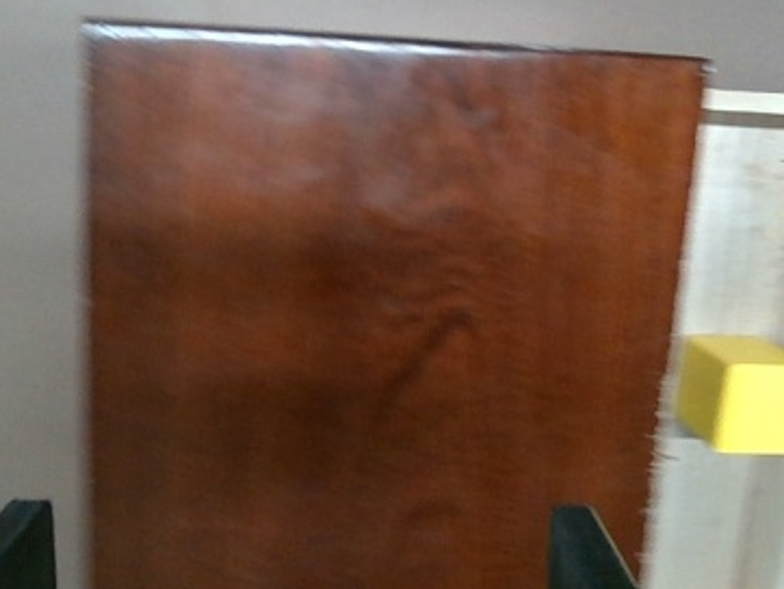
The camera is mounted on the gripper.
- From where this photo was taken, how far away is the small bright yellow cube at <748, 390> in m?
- 0.423 m
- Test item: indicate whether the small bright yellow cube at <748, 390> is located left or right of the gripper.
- Right
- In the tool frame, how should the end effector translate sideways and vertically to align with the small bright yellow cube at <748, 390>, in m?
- 0.207 m right, 0.049 m down
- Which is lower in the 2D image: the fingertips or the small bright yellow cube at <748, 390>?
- The fingertips
